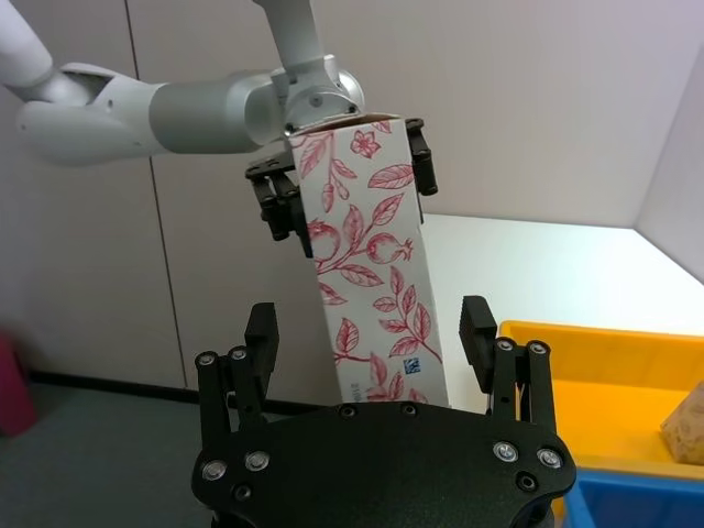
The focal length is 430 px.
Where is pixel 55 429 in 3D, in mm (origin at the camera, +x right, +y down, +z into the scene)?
(-834, 470, 1193)

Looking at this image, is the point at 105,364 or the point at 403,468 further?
the point at 105,364

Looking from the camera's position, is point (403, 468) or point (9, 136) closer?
point (403, 468)

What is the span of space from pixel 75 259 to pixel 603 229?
1.247m

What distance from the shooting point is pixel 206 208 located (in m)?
0.997

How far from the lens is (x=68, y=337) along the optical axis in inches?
49.01

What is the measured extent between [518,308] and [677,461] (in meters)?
0.262

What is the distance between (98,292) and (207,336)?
313 mm

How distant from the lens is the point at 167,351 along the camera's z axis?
121.4 cm

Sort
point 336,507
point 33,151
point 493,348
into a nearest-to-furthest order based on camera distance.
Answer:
point 336,507 < point 493,348 < point 33,151

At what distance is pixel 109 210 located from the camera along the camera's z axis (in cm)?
103.1

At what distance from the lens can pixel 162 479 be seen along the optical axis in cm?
105.0

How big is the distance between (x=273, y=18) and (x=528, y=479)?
1.025ft

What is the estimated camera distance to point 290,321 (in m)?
1.111

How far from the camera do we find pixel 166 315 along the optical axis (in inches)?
45.49

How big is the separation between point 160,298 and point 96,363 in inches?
14.24

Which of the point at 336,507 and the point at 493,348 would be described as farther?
the point at 493,348

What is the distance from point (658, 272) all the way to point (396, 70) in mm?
575

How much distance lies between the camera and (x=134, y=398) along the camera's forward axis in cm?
129.2

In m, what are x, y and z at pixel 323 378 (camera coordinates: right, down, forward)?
(-0.083, 0.322, 1.184)

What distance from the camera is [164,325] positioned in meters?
1.173

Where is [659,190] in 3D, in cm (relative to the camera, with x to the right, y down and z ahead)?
(57.1, -13.2, 79.9)

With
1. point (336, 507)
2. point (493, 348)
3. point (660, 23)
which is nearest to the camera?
point (336, 507)
